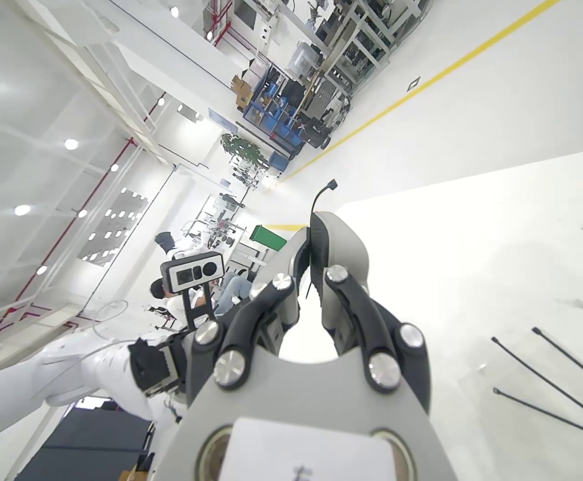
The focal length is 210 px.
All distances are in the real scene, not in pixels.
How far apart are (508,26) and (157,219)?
24.120 feet

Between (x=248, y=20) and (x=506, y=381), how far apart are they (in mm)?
7245

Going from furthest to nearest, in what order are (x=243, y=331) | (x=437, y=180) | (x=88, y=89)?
(x=88, y=89)
(x=437, y=180)
(x=243, y=331)

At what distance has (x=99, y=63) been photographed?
3.795 m

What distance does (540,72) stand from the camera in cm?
103.3

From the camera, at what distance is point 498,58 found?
1.310 meters

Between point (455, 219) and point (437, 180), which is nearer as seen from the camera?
point (455, 219)

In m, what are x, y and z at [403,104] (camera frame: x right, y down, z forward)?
(0.961, -1.223, 2.062)

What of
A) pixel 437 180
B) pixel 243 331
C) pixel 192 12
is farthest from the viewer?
pixel 192 12

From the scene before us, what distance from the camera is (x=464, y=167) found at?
1.160 meters

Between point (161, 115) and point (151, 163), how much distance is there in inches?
54.71

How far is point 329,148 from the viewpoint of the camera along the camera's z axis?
11.321ft

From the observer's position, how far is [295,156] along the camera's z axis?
5484 mm

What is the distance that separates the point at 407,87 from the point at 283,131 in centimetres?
344.3

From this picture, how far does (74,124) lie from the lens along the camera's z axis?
14.161 feet

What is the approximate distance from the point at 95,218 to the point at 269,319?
7.745m

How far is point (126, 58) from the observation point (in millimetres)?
3976

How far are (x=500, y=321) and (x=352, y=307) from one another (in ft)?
0.852

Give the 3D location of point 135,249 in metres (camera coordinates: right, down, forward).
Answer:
(-4.805, 0.673, 5.613)

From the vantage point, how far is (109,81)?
4009mm

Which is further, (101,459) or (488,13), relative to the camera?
(101,459)

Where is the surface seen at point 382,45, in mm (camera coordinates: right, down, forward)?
(1102, -2677, 3030)
